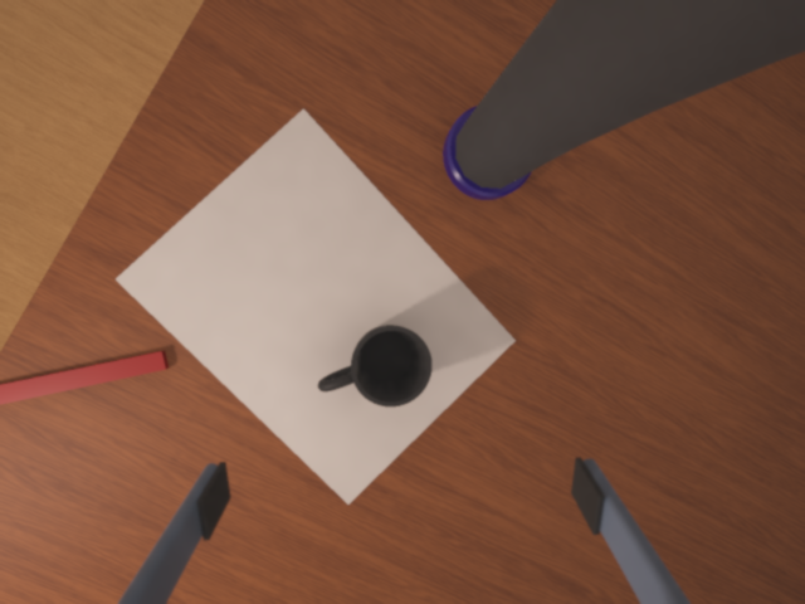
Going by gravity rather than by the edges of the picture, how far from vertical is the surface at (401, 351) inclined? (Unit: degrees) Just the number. 90
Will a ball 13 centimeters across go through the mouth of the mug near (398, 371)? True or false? false
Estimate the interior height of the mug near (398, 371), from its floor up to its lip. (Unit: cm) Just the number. 6
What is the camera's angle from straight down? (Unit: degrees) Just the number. 7
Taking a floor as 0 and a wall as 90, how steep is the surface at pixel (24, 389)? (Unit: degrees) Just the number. 0
